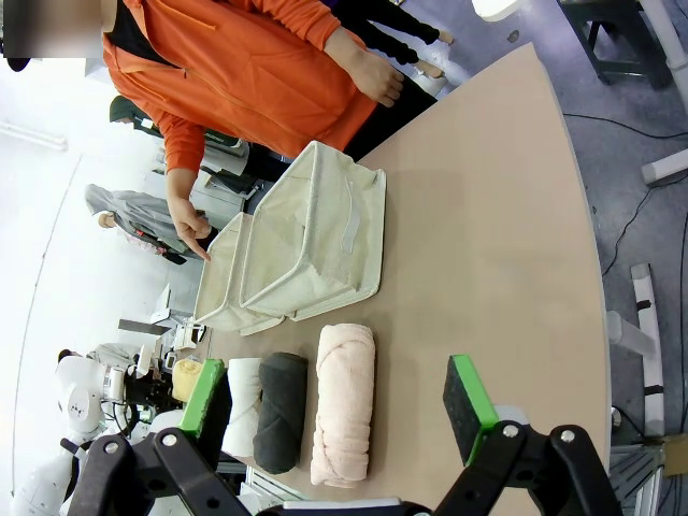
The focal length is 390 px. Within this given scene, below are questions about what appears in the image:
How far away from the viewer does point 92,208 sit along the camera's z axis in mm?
2487

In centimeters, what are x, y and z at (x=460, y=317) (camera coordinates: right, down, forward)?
(12.9, 5.7, 42.2)

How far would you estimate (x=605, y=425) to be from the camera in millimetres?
251

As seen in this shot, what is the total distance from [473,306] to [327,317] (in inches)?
12.04

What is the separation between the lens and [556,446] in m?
0.083

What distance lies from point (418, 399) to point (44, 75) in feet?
18.896

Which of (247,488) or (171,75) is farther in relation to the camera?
(247,488)

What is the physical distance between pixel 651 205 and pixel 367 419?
1.058 m

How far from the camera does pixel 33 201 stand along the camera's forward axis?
4323 mm

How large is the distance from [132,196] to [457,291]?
2738mm

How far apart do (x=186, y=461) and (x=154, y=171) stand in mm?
6192

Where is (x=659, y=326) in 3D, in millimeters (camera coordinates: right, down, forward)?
(873, 166, 824)

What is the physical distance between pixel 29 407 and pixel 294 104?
18.136ft

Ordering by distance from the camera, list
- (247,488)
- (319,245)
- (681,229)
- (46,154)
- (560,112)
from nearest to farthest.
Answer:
(560,112)
(319,245)
(681,229)
(247,488)
(46,154)

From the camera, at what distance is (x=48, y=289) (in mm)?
4282

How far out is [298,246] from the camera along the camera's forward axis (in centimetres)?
80.1

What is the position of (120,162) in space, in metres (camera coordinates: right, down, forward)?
(-3.518, -1.626, 5.277)

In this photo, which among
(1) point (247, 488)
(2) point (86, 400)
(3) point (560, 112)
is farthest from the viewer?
(1) point (247, 488)

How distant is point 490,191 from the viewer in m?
0.429

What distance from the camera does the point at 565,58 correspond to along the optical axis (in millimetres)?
1257

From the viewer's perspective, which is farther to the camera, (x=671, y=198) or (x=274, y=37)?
(x=671, y=198)

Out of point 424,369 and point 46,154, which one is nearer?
point 424,369

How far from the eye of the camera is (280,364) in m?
0.642
